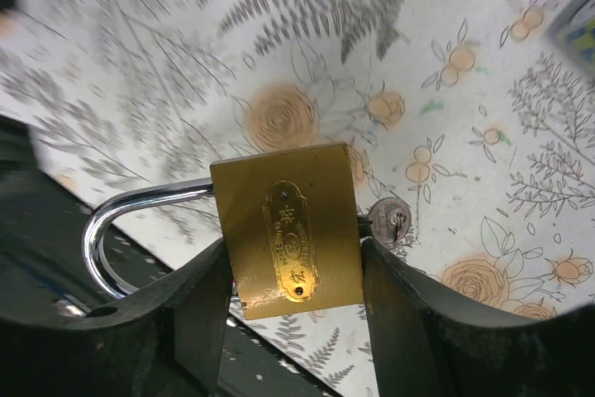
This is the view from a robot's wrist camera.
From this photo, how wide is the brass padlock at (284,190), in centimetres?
4.9 centimetres.

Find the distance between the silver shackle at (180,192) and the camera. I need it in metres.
0.136 metres.

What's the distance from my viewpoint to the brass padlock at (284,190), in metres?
0.129 metres.

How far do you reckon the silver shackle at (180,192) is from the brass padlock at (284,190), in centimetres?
4.1 centimetres.

